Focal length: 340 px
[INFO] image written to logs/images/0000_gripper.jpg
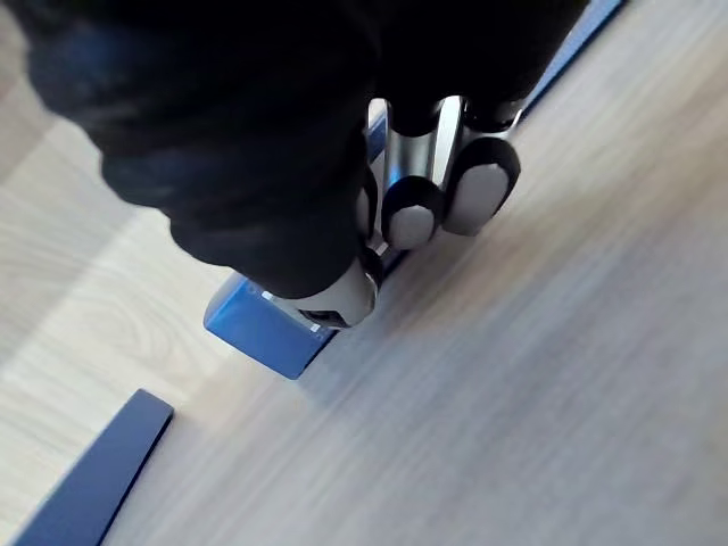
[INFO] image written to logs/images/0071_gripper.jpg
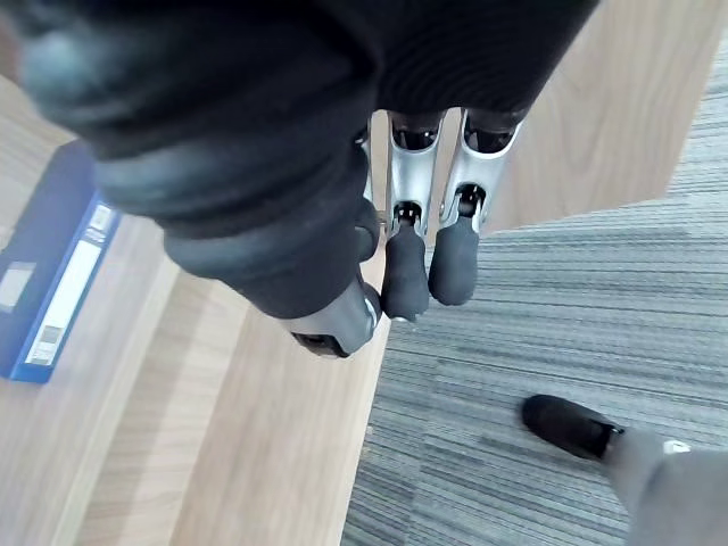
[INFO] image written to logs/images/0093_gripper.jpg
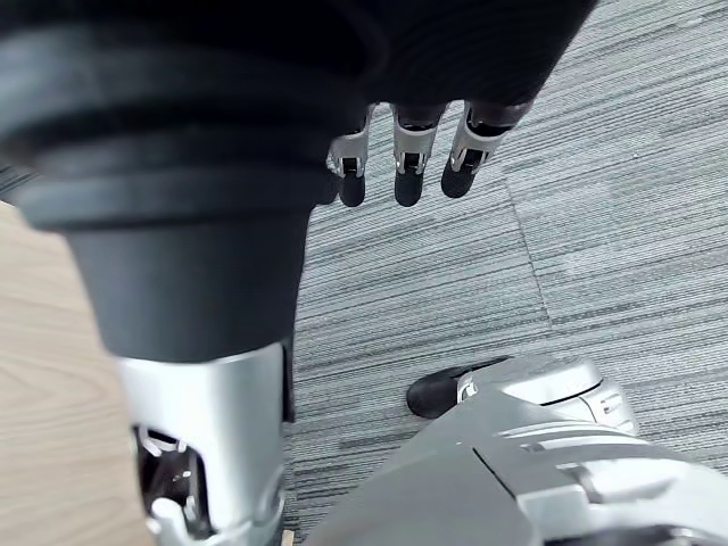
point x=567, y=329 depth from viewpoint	53.3 cm
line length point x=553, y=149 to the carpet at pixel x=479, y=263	24.4 cm
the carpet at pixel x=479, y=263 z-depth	60.1 cm
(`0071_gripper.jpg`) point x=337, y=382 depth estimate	65.4 cm
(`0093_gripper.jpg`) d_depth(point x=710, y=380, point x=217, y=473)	40.3 cm
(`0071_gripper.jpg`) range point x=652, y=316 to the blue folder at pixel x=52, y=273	75.2 cm
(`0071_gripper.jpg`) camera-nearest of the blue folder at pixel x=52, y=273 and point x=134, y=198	point x=134, y=198
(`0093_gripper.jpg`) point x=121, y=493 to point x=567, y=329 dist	65.3 cm
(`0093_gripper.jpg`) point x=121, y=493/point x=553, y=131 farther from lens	point x=553, y=131
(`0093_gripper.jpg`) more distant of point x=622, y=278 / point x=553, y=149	point x=553, y=149
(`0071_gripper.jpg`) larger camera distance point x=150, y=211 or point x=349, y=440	point x=349, y=440
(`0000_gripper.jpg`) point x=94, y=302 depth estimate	35.4 cm
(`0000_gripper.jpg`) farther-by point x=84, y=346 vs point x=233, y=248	28.8 cm
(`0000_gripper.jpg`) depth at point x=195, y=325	37.5 cm
